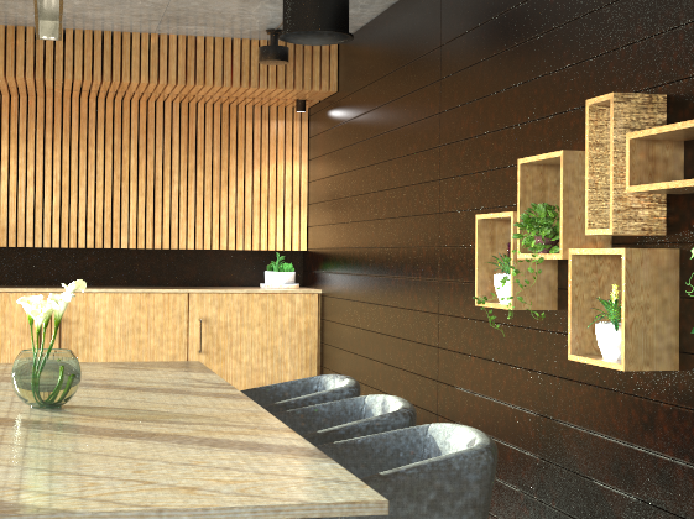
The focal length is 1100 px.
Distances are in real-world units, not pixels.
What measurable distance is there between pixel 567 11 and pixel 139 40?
4.86 meters

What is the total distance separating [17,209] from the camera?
10.4 metres

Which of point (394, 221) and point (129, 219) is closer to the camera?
point (394, 221)

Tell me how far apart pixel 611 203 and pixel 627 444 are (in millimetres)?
1115

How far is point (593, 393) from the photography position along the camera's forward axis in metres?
5.19

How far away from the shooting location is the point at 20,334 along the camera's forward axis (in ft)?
31.5

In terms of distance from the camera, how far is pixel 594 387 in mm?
5173

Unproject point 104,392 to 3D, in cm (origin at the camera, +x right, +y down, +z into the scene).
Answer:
(-115, 63, 518)

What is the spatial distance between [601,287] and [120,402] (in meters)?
2.19

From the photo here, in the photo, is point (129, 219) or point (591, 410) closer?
point (591, 410)

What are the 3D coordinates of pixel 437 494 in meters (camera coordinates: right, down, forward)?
(0.31, 0.81, 3.82)

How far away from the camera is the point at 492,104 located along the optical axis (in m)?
6.36

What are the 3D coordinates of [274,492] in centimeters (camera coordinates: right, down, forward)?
(-20, 65, 306)

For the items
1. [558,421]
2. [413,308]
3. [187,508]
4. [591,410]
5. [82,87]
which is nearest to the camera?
[187,508]

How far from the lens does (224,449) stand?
3.72 metres

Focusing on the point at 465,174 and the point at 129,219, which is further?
the point at 129,219

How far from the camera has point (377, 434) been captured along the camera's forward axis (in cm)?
438

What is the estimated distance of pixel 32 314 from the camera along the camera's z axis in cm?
458

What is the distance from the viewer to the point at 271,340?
33.4 feet

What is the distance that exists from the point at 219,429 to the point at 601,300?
1750 millimetres

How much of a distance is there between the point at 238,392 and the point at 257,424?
3.28 ft

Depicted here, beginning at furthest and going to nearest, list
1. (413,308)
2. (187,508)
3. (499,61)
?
(413,308)
(499,61)
(187,508)

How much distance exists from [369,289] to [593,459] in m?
3.79
